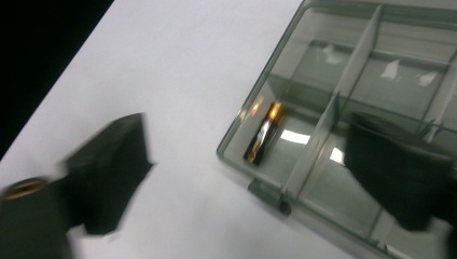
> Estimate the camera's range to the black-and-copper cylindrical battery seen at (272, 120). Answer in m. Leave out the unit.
0.174
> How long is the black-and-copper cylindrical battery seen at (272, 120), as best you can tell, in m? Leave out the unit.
0.050
